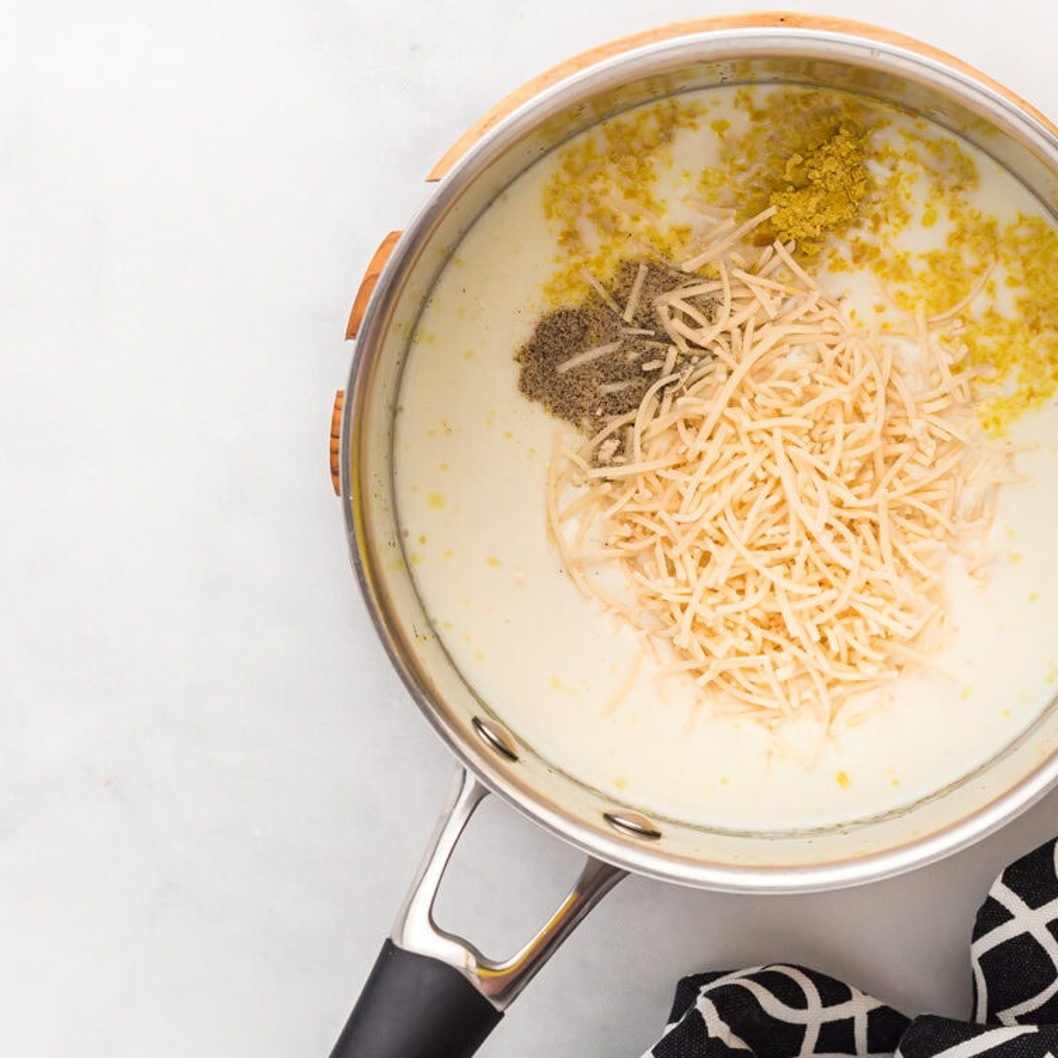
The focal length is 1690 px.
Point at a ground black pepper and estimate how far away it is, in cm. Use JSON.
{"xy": [597, 332], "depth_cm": 40.2}
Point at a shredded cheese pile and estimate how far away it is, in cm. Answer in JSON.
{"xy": [781, 493], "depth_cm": 39.8}
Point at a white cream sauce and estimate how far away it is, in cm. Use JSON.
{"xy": [592, 651], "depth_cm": 40.6}
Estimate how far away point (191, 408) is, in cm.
43.0
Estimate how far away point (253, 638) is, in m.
0.43
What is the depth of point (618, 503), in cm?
40.4
